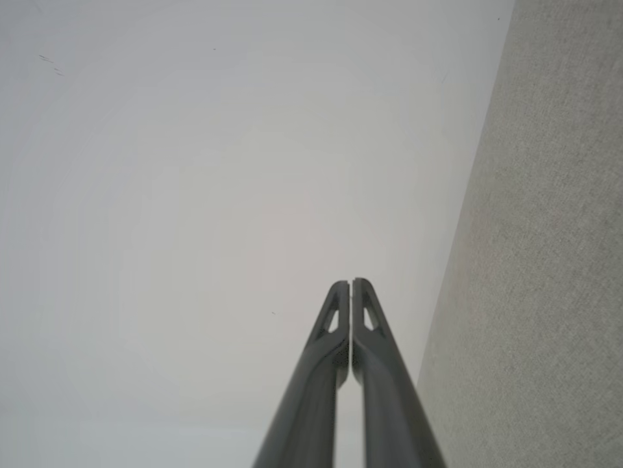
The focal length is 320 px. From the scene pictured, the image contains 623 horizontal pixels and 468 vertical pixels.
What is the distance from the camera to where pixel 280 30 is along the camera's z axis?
496 millimetres

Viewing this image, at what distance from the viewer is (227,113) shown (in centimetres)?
52.9

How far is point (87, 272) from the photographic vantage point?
62.1 cm

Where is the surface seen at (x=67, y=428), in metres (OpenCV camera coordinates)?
(-0.556, 0.440, 0.732)

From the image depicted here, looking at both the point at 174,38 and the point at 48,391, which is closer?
the point at 174,38

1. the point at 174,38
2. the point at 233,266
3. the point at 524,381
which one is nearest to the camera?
the point at 524,381

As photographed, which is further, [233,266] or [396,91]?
[233,266]

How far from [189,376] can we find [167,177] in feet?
1.395

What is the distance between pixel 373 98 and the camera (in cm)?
51.2

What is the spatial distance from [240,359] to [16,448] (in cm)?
56.1

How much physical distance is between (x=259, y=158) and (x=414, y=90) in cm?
26.9

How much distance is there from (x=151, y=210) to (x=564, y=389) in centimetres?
60.9

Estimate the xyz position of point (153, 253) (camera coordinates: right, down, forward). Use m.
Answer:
(-0.284, 0.037, 0.610)

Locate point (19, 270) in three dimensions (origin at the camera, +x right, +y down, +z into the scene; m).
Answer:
(-0.531, 0.067, 0.620)

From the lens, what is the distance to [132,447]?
2.426ft

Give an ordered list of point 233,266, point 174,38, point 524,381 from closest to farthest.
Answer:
point 524,381, point 174,38, point 233,266

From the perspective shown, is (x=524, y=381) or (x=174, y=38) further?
(x=174, y=38)

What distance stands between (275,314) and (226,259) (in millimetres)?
145

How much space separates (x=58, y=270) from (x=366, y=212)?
1.875ft

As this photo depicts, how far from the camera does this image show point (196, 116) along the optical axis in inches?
20.95

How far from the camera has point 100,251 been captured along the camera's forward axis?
608 mm

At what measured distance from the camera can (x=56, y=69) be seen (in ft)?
1.687

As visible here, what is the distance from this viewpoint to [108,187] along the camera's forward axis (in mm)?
575
